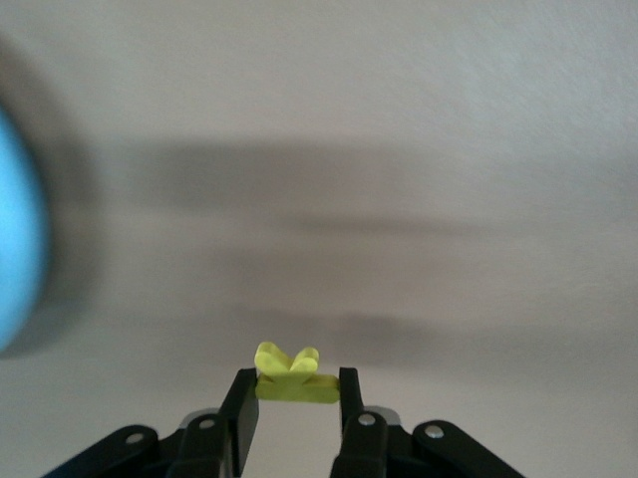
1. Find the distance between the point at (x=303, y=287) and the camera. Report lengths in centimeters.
Somewhere near 19.2cm.
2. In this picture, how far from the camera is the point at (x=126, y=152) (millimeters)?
Around 180mm.
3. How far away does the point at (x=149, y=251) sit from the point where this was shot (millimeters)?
194mm from the camera.
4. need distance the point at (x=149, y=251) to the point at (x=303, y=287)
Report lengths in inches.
About 3.2in.
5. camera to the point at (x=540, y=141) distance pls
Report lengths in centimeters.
16.1cm or so.
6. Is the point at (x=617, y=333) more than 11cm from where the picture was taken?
Yes.
